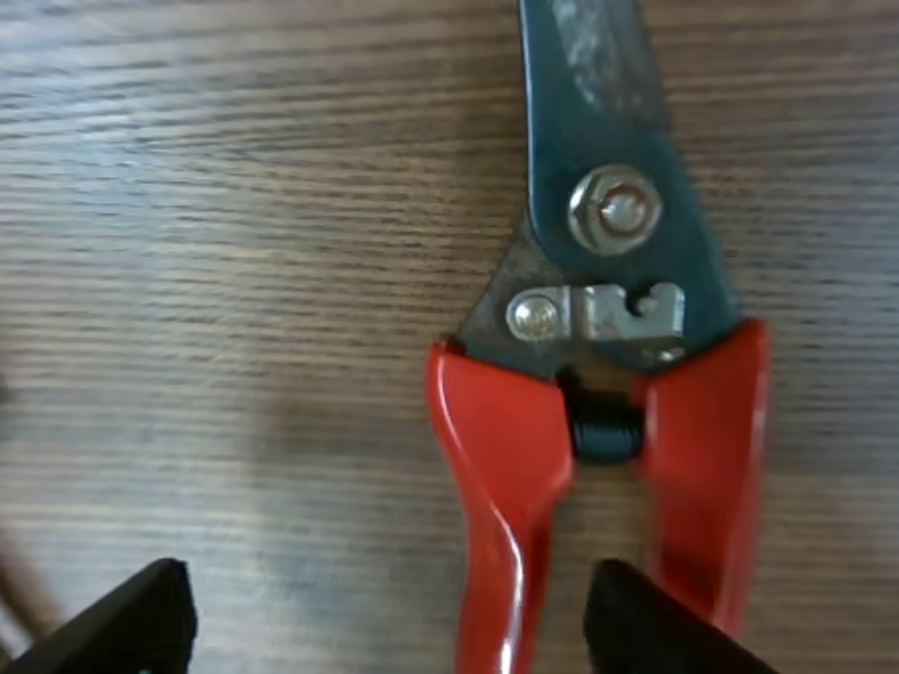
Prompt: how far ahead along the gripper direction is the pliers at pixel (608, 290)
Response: ~1.6 centimeters.

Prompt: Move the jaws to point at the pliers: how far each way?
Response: 3.1 centimeters to the right, then 4.1 centimeters up.

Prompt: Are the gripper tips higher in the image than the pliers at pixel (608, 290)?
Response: No.

